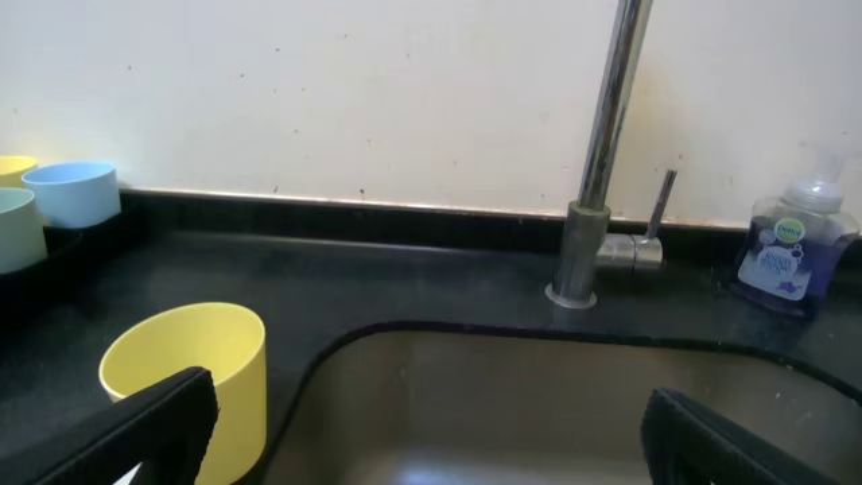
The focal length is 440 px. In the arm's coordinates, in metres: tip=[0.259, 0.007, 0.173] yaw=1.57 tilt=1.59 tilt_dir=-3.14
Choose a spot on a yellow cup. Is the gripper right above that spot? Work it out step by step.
Yellow cup: pixel (208, 336)
Spot straight below the gripper: below the image
Gap right in the image ≈ -0.136 m
Gap up in the image ≈ 0.137 m
Image right, in the arm's axes = (cos(yaw), sin(yaw)) = (cos(1.57), sin(1.57)) = (0.001, 1.000)
Image up, in the arm's axes = (-sin(yaw), cos(yaw)) = (-1.000, 0.001)
Move = gap right × image right + gap up × image up = -0.136 × (0.001, 1.000) + 0.137 × (-1.000, 0.001) = (-0.137, -0.136) m
Goal = tip + move = (0.259, 0.007) + (-0.137, -0.136) = (0.122, -0.129) m
Distance to move = √((-0.137)² + (-0.136)²) = 0.193 m
Lined up (within 0.02 m)? 0.193 ≥ 0.02, so no
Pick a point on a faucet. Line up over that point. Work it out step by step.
Faucet: pixel (594, 248)
Spot straight below the gripper: below the image
Gap right in the image ≈ 0.142 m
Gap up in the image ≈ 0.282 m
Image right, in the arm's axes = (cos(yaw), sin(yaw)) = (cos(1.57), sin(1.57)) = (0.001, 1.000)
Image up, in the arm's axes = (-sin(yaw), cos(yaw)) = (-1.000, 0.001)
Move = gap right × image right + gap up × image up = 0.142 × (0.001, 1.000) + 0.282 × (-1.000, 0.001) = (-0.282, 0.142) m
Goal = tip + move = (0.259, 0.007) + (-0.282, 0.142) = (-0.023, 0.149) m
Distance to move = √((-0.282)² + 0.142²) = 0.316 m
Lined up to begin with (within 0.02 m)? 0.316 ≥ 0.02, so no
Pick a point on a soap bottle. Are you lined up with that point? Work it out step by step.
Soap bottle: pixel (803, 231)
Spot straight below the gripper: below the image
Gap right in the image ≈ 0.329 m
Gap up in the image ≈ 0.291 m
Image right, in the arm's axes = (cos(yaw), sin(yaw)) = (cos(1.57), sin(1.57)) = (0.001, 1.000)
Image up, in the arm's axes = (-sin(yaw), cos(yaw)) = (-1.000, 0.001)
Move = gap right × image right + gap up × image up = 0.329 × (0.001, 1.000) + 0.291 × (-1.000, 0.001) = (-0.291, 0.329) m
Goal = tip + move = (0.259, 0.007) + (-0.291, 0.329) = (-0.032, 0.336) m
Distance to move = √((-0.291)² + 0.329²) = 0.439 m
Lined up (within 0.02 m)? 0.439 ≥ 0.02, so no
